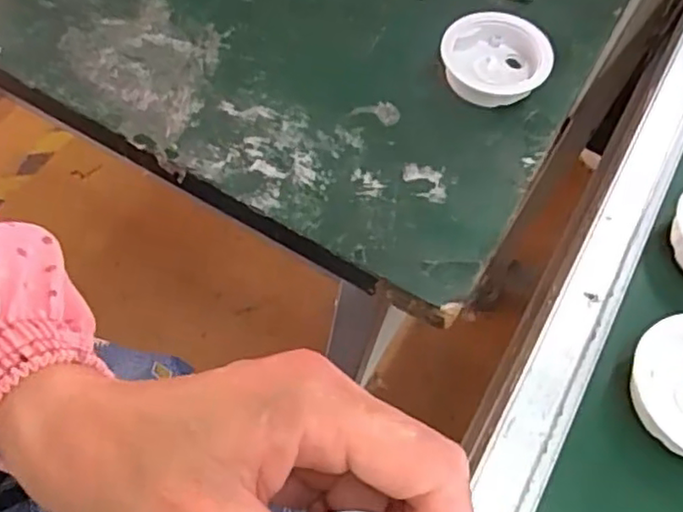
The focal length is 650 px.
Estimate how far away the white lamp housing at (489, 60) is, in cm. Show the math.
Edges: (439, 59), (554, 59)
Physical size ≈ 7.9 cm
Size in pixels = 554 - 439 = 115 px
Depth = focal length · physical size / size in pixels = 650 · 7.9 / 115 = 44.7 cm
